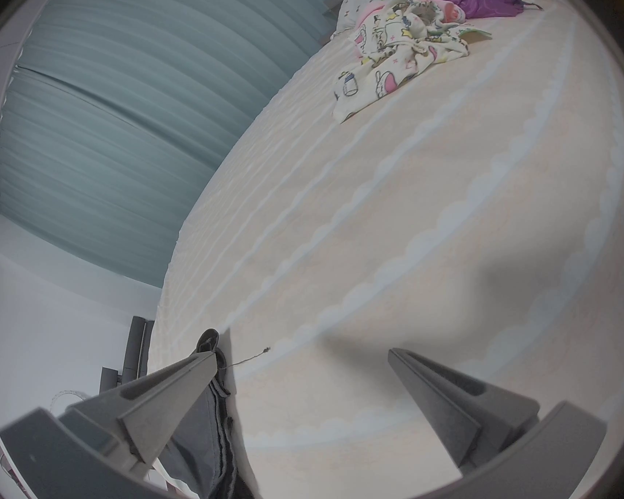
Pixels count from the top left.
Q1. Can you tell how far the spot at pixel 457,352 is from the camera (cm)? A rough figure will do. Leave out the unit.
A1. 8

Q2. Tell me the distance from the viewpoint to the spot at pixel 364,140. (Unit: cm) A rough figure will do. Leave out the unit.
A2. 20

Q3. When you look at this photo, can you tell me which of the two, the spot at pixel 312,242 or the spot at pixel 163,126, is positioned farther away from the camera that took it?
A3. spot at pixel 163,126

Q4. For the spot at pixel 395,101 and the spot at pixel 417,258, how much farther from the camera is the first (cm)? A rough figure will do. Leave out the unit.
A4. 7

